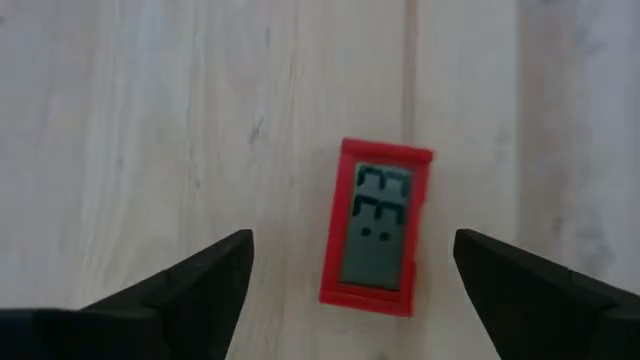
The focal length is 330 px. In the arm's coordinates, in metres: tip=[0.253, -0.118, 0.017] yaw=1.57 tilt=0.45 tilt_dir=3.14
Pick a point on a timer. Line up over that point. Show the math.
Timer: at (377, 227)
Going straight down, the gripper lands at: (350, 238)
Gap right in the picture ≈ 0.010 m
Gap up in the picture ≈ 0.004 m
Picture right, in the arm's axes = (cos(yaw), sin(yaw)) = (cos(1.57), sin(1.57)) = (0.001, 1.000)
Picture up, in the arm's axes = (-sin(yaw), cos(yaw)) = (-1.000, 0.001)
Move = gap right × picture right + gap up × picture up = 0.010 × (0.001, 1.000) + 0.004 × (-1.000, 0.001) = (-0.004, 0.010) m
Target = tip + move = (0.253, -0.118) + (-0.004, 0.010) = (0.249, -0.108) m
Distance to move = √((-0.004)² + 0.010²) = 0.011 m
Lined up already (within 0.02 m)? 0.011 < 0.02, so yes
